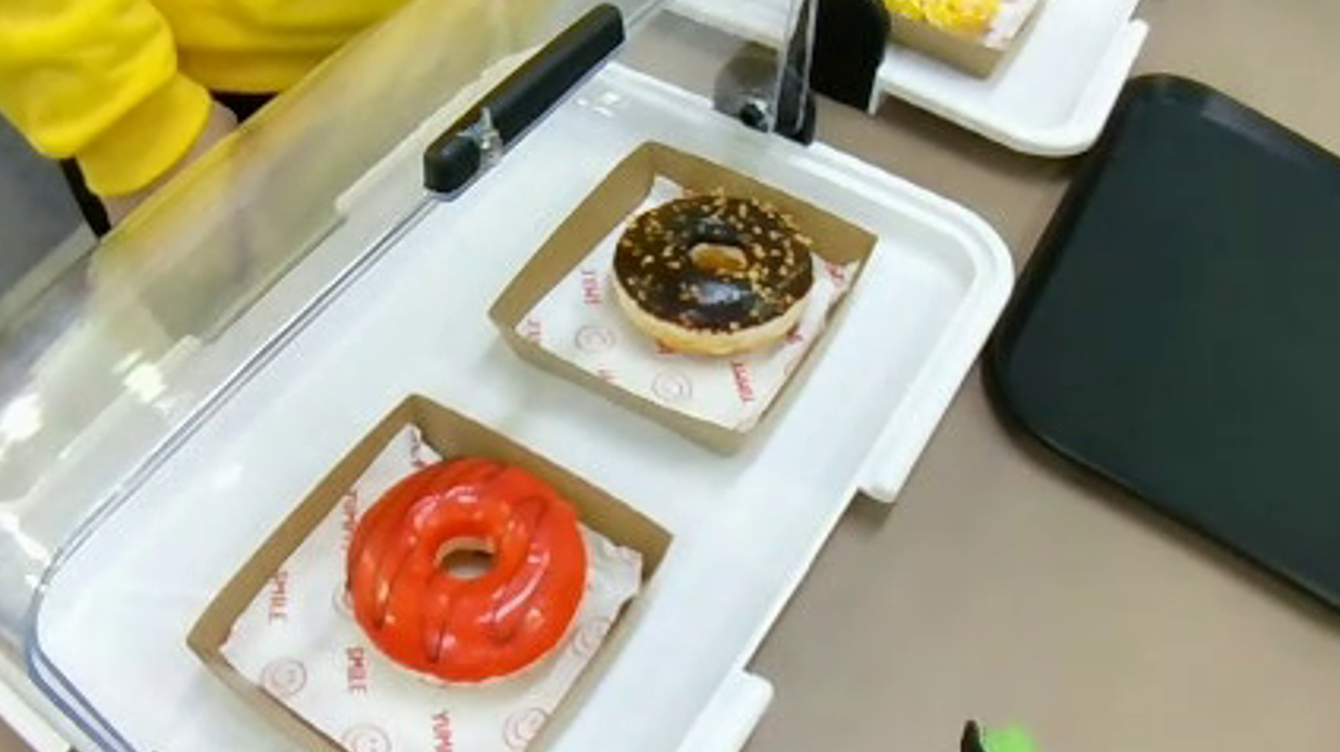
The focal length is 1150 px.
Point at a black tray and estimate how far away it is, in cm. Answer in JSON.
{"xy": [1234, 330], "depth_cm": 53.5}
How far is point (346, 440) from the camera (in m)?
0.500
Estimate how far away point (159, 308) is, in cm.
29.5
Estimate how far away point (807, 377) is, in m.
0.512
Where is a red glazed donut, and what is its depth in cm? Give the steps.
Location: (462, 630)
Edge pixels: (355, 533), (577, 607)
Span in pixels = √((577 - 355)² + (607 - 533)²) = 234 px
Actual span ≈ 8.8 cm
Distance from the camera = focal length · actual span / span in pixels = 1150 · 8.8 / 234 = 43.2 cm
